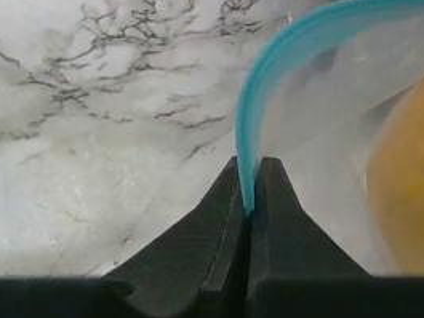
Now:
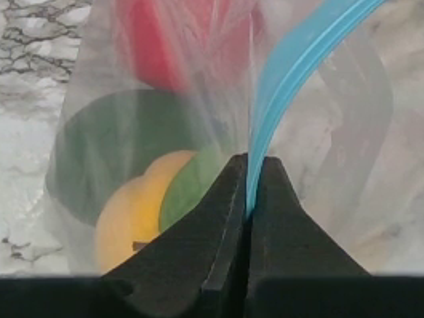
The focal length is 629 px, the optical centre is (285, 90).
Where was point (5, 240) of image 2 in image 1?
out of view
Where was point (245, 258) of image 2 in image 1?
on the gripper
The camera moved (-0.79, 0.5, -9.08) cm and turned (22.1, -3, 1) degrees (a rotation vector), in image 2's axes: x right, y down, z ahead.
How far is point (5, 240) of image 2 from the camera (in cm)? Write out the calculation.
In image 1: out of view, so can't triangulate
Depth ≈ 34.1 cm
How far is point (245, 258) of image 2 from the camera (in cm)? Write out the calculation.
In image 1: it moves with the camera, so can't triangulate
Depth ≈ 9.3 cm
